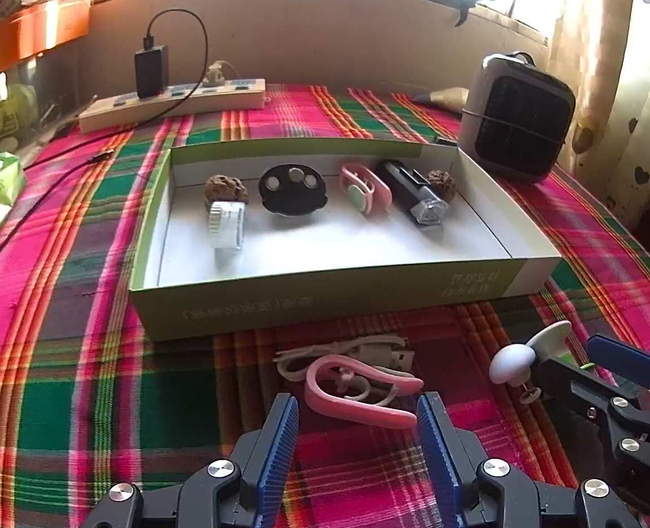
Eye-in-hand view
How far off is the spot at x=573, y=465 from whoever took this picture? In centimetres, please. 11.9 centimetres.
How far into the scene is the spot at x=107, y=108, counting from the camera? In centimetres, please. 35.8 centimetres.
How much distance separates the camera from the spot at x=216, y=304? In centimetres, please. 14.5 centimetres.
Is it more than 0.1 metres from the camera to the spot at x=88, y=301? Yes.
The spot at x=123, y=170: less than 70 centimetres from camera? Yes.
